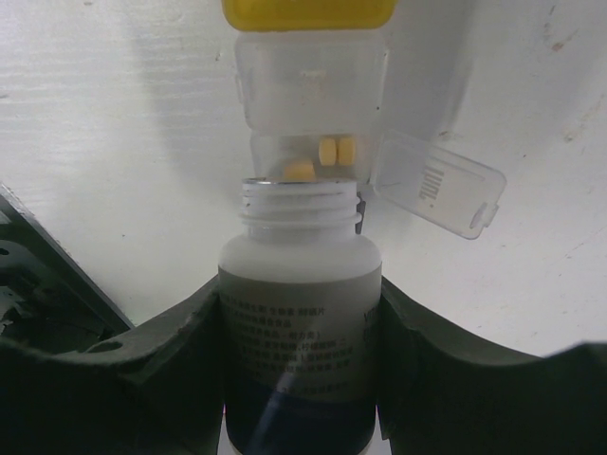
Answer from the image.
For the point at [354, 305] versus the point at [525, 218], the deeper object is the point at [525, 218].
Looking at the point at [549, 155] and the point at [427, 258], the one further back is the point at [427, 258].
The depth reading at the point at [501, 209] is 175 mm.
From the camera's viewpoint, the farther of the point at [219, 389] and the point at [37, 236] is the point at [37, 236].
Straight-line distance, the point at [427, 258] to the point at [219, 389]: 136 mm.
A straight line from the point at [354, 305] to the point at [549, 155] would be 112 mm long.
